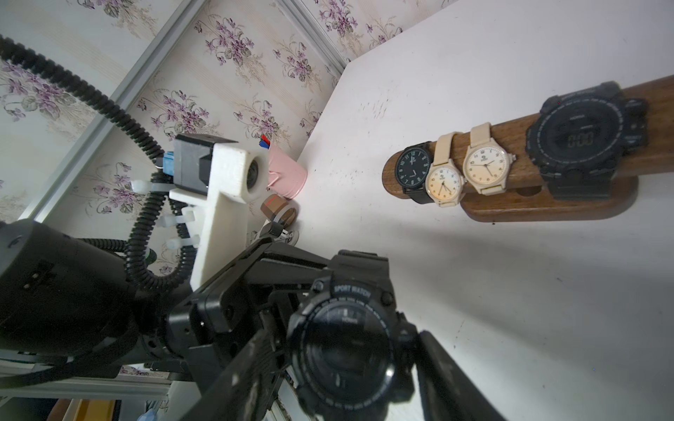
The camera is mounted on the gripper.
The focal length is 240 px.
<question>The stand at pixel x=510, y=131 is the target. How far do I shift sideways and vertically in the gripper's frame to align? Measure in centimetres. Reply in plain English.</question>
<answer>To center the stand at pixel x=510, y=131 on the tool axis, the gripper moves 13.6 cm to the right and 5.5 cm up.</answer>
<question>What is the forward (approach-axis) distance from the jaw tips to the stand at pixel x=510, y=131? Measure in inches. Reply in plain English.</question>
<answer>Measured along the approach axis, the fingertips are short of the stand at pixel x=510, y=131 by 5.3 in.</answer>
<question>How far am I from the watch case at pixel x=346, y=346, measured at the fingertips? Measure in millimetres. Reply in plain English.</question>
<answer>The straight-line distance between the gripper tips and the watch case at pixel x=346, y=346 is 5 mm.</answer>
